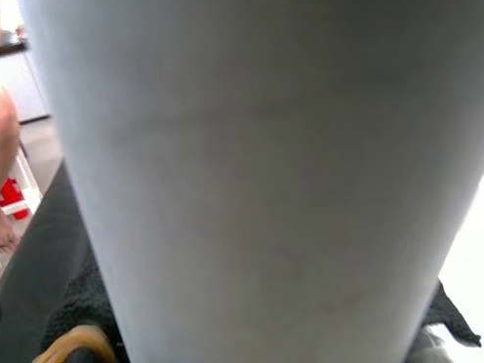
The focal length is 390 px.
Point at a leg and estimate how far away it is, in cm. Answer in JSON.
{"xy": [272, 180], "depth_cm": 5.1}
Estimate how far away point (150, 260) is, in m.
0.061
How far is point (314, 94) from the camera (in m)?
0.046
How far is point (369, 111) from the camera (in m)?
0.047
